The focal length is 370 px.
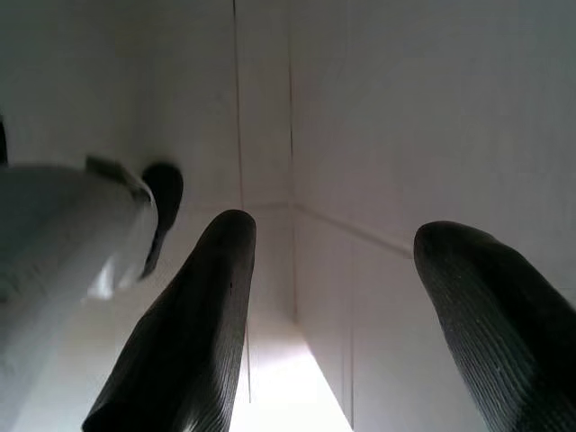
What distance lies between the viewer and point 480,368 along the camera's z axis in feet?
0.235

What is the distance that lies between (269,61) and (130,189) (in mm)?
397

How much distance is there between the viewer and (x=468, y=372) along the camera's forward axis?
0.250 ft

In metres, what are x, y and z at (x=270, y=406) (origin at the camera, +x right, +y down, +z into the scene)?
(-0.034, 0.381, 0.693)

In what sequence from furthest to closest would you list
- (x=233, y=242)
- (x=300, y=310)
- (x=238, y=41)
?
(x=300, y=310) → (x=238, y=41) → (x=233, y=242)

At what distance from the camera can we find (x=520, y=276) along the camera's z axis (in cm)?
6.8

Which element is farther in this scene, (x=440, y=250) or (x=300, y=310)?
(x=300, y=310)

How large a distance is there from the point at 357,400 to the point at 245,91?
481 millimetres

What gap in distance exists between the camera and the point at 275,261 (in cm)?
64.5

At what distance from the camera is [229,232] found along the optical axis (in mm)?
86

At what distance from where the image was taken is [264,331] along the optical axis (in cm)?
66.8

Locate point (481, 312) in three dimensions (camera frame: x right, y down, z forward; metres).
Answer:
(0.038, 0.021, 0.071)

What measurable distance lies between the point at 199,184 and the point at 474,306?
558 millimetres

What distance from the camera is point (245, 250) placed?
0.088 m

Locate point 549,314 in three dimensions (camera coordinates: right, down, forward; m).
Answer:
(0.044, 0.018, 0.061)

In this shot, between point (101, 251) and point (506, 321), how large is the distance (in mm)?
195

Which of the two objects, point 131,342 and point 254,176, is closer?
point 131,342

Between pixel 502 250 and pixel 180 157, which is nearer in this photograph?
pixel 502 250

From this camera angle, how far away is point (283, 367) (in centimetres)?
68.6

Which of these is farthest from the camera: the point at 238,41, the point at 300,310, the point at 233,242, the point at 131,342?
the point at 300,310

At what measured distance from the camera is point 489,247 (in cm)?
7.6

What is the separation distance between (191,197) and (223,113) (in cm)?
14.6

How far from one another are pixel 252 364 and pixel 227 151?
0.393 meters
